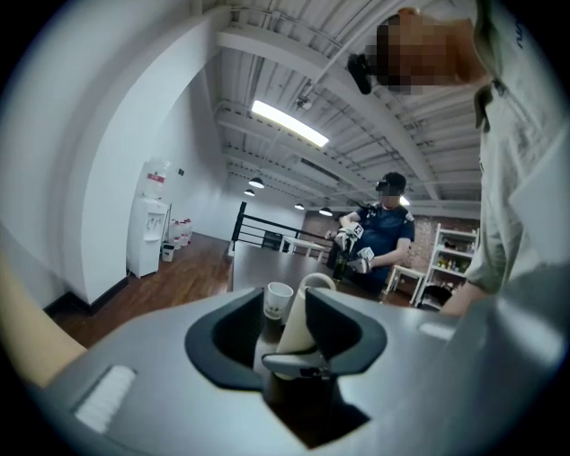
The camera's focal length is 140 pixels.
Prompt: farther from camera: point (398,205) or point (354,146)?
Response: Point (354,146) is farther.

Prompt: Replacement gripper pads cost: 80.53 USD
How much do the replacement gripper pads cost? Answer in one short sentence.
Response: The replacement gripper pads cost 80.53 USD.

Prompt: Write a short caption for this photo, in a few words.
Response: Gripper's view of a workshop room

Prompt: Of the bottle at (298,321) and point (236,281), which one is farther from the camera?
Response: Point (236,281) is deeper.

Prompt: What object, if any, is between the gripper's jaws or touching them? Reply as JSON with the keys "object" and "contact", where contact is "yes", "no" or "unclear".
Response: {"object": "cream-coloured item with a curved loop at the top", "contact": "unclear"}

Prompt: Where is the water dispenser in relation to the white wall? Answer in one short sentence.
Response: The water dispenser stands on the floor next to the white wall on the left.

